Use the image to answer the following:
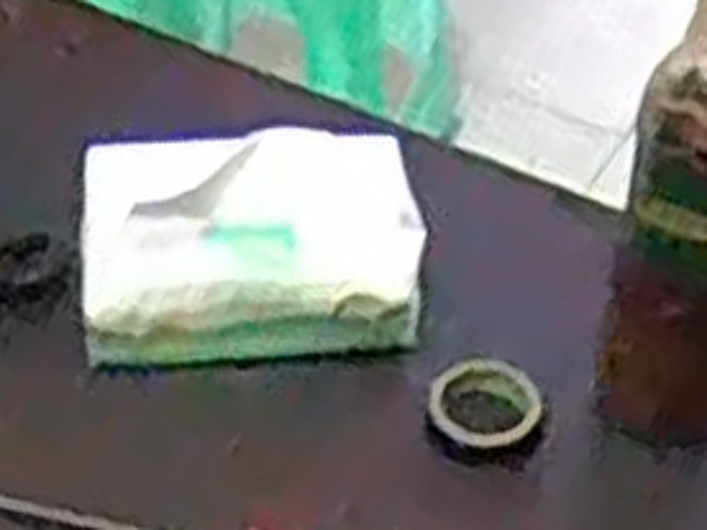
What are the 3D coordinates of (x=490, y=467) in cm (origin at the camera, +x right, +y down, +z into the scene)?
(5.9, 8.6, 79.4)

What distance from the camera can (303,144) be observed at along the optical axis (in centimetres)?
80.5

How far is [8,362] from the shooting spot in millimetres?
816

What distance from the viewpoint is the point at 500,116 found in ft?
6.741

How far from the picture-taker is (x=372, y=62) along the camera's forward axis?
6.106 ft

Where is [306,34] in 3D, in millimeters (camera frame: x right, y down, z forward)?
(-46, -227, 1829)

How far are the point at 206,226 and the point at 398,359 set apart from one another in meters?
0.102

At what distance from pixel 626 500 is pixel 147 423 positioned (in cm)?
20.9

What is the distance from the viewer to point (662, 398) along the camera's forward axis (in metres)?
0.806

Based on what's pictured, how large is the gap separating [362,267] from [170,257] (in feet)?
0.271

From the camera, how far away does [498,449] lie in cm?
78.7

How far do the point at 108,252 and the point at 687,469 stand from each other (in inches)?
10.49

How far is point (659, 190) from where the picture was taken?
2.359ft

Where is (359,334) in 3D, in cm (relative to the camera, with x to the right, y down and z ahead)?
(0.3, 3.0, 80.3)

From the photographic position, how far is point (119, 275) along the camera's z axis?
0.789 meters

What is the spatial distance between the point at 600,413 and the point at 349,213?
139 millimetres

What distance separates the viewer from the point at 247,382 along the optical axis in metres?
0.806

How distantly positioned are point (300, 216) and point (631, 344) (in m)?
0.153
